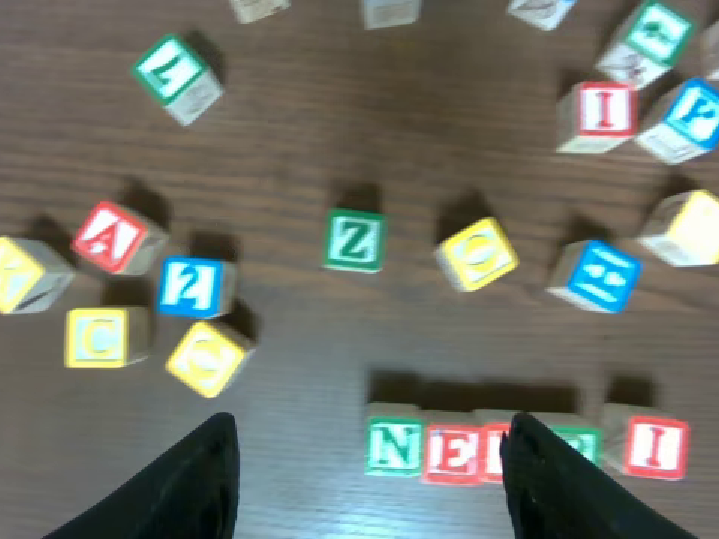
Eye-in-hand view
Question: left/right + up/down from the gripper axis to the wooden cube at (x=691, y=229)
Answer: Right: 17.1 centimeters, then down: 2.1 centimeters

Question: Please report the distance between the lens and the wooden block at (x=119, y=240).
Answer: 25.0 centimeters

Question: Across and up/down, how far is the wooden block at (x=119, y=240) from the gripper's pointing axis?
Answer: Left: 12.8 centimeters, then down: 2.4 centimeters

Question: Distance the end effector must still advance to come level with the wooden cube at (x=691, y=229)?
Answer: 16.8 centimeters

